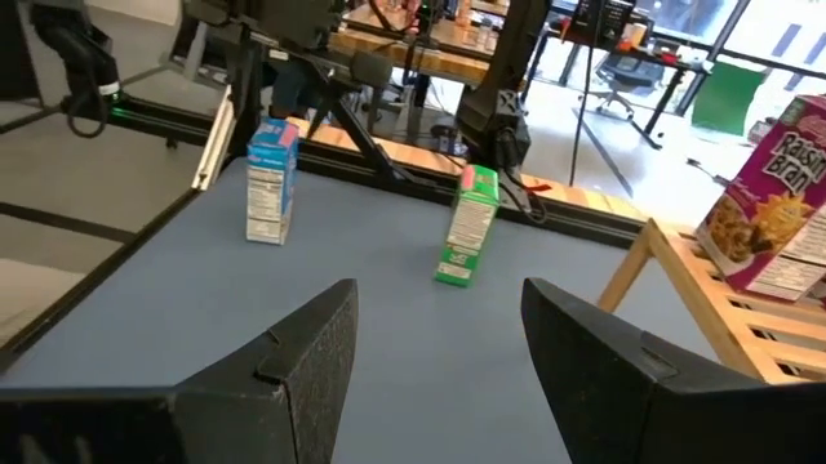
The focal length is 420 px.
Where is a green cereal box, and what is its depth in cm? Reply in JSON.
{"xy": [474, 205], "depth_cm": 42.6}
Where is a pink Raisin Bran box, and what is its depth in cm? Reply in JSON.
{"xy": [762, 232], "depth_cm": 27.3}
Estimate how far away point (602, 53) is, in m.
4.007
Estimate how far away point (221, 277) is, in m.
0.423
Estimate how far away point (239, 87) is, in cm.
56.2
